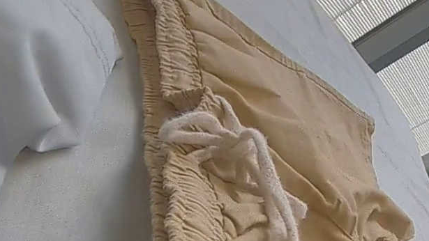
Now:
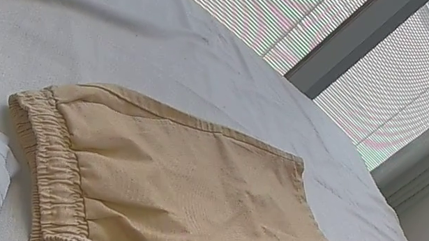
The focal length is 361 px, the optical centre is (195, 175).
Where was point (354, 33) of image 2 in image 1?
[422, 15]
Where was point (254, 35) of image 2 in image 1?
[321, 1]
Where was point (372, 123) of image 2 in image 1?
[424, 112]
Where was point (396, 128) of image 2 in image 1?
out of view
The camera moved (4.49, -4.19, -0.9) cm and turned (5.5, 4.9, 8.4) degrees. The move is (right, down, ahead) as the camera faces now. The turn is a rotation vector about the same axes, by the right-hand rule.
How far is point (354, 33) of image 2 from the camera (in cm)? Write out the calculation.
Same point in image 1: (422, 15)
Lens distortion: too large to triangulate
Estimated depth ≈ 128.4 cm
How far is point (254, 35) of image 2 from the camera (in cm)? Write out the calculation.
Same point in image 1: (321, 1)
Lens distortion: too large to triangulate
Estimated depth ≈ 132.3 cm
